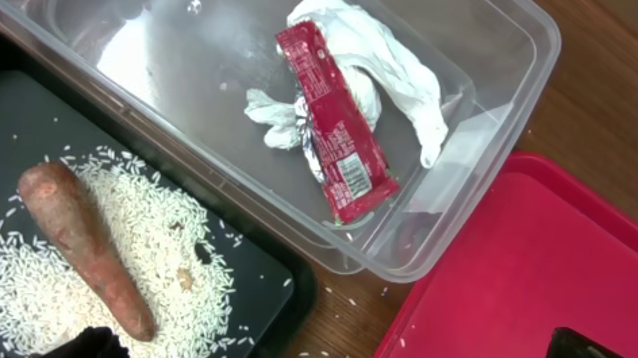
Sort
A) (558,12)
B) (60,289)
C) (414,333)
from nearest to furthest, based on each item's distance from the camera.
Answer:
1. (60,289)
2. (414,333)
3. (558,12)

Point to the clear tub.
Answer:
(511, 33)

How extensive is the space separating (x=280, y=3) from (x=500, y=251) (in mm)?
258

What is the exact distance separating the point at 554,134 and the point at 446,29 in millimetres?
137

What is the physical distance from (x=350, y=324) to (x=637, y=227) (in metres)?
0.248

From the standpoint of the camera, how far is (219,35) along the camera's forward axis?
13.02 inches

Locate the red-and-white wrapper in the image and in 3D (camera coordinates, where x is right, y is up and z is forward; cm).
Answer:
(335, 119), at (1.2, 4.0, 29.7)

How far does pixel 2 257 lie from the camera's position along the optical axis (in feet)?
0.933

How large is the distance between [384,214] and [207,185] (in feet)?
0.422

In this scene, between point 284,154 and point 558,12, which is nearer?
point 284,154

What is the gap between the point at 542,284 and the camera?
338 mm

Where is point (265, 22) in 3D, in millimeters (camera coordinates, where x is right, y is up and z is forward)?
(-40, 118, 338)

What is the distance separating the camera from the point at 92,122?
1.007ft

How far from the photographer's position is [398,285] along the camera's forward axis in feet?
1.063

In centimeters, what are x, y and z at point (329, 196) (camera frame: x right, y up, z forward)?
(0.8, -1.3, 31.3)

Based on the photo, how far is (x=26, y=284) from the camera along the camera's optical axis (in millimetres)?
283

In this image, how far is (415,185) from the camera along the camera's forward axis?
31.9cm

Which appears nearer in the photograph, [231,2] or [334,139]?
[334,139]

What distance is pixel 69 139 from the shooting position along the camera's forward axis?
0.991 ft
